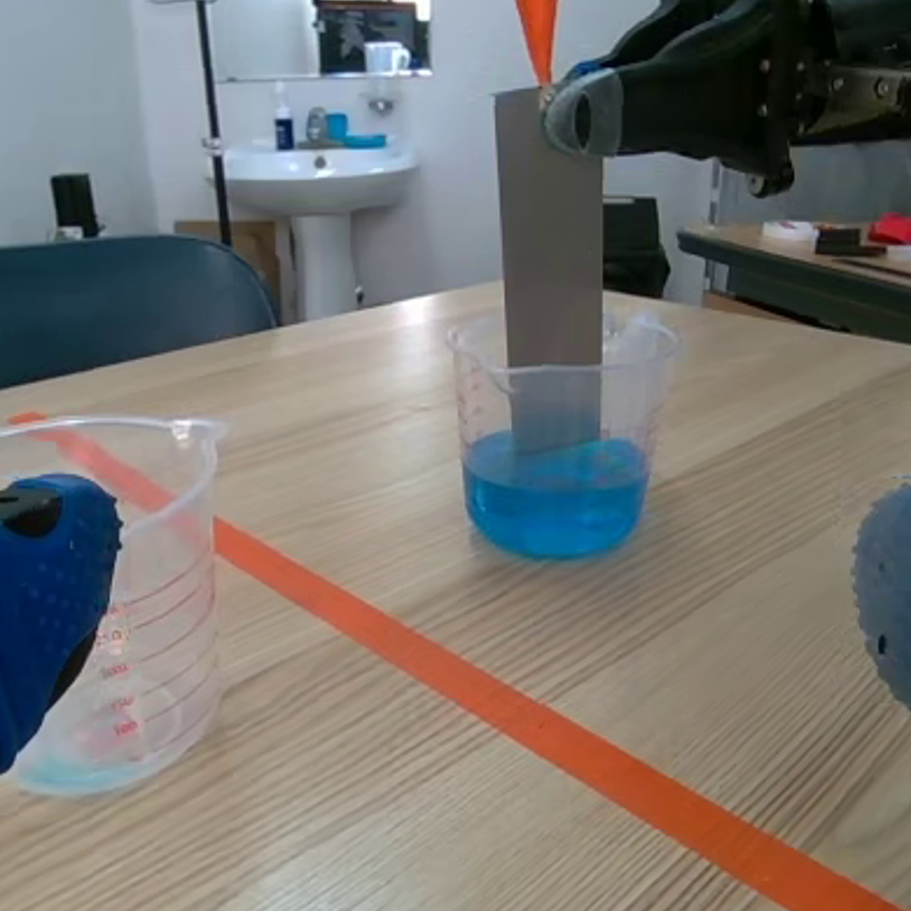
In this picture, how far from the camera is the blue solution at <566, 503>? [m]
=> 0.366 m.
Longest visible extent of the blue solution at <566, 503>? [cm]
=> 7.2 cm.
